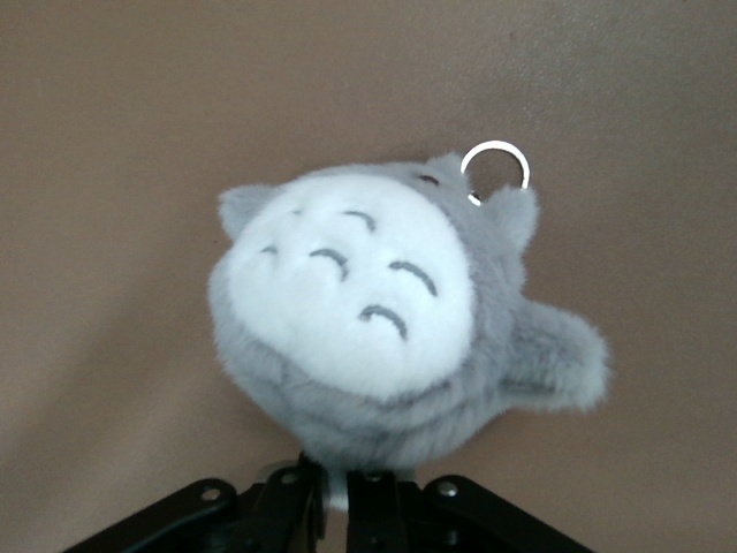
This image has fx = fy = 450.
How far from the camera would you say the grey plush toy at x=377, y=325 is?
107 mm
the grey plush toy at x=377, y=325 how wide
86 mm
